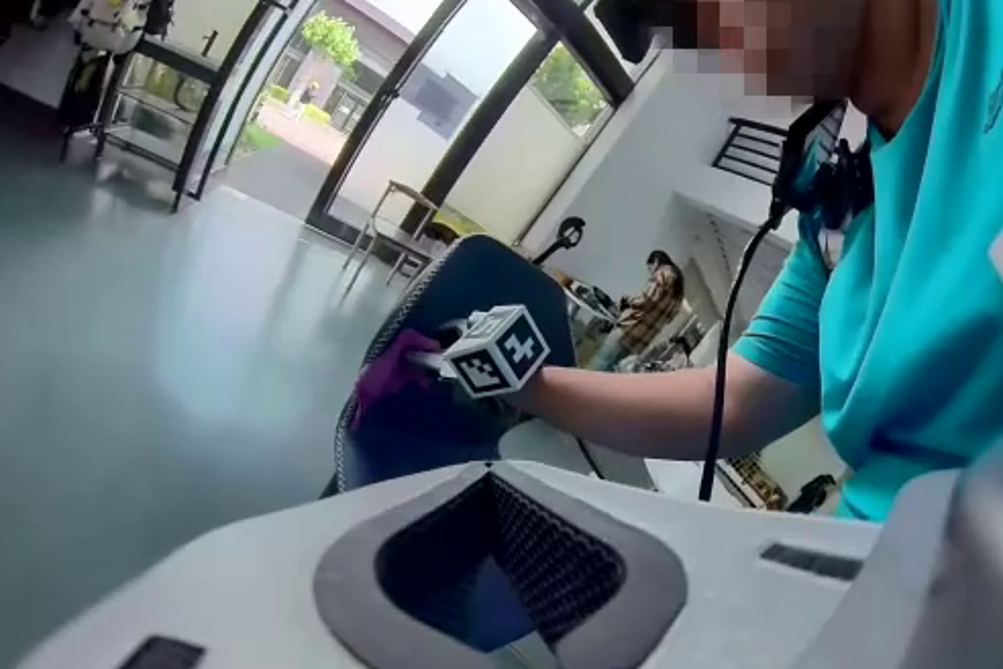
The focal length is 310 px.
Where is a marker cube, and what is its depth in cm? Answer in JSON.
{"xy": [498, 357], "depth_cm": 30.9}
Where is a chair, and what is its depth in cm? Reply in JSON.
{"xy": [431, 437], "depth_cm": 58.6}
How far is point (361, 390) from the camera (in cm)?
41.3
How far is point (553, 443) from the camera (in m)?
2.006
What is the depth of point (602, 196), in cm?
273.9
